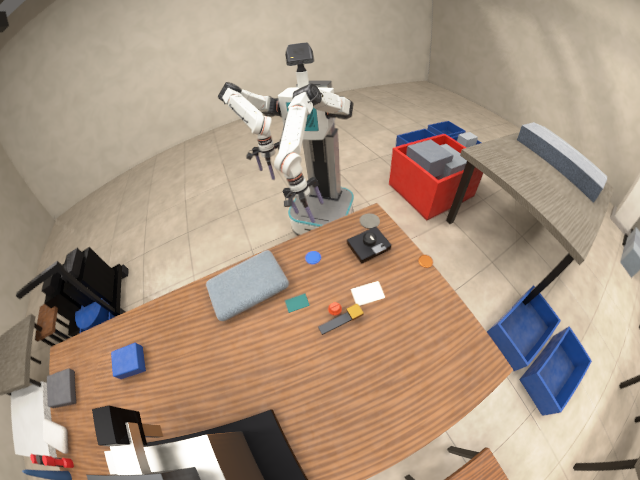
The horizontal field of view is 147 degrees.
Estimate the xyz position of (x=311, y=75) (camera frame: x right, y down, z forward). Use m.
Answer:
(-0.166, -3.206, 4.140)

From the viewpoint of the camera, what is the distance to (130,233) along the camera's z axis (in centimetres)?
252.2

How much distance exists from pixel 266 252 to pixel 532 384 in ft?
6.398

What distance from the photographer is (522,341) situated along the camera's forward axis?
4.412 ft

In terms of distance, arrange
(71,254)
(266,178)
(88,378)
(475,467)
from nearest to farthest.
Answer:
(475,467) → (88,378) → (71,254) → (266,178)

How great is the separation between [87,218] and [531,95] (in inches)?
323.37

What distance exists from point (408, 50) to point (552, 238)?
5.083m

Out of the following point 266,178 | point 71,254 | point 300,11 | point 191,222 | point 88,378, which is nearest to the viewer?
point 88,378

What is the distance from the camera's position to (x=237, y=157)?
3.240 meters

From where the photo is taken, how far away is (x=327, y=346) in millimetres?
859

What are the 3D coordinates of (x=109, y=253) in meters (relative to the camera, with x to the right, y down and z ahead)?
(-2.640, 0.169, 2.349)

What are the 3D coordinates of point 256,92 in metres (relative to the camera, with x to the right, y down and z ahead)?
(-1.172, -2.722, 3.955)

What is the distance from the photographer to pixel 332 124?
1.494 m

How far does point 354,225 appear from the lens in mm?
1213

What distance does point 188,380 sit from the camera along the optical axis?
78.8 cm

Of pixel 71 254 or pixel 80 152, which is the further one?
pixel 80 152

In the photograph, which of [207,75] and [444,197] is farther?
[207,75]

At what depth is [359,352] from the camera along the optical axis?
83.3 cm

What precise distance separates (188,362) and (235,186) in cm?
232.0

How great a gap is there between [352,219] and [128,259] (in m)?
2.571

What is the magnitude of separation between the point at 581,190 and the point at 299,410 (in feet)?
8.350

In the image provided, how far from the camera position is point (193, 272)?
2.075 meters

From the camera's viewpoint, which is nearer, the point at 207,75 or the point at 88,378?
the point at 88,378
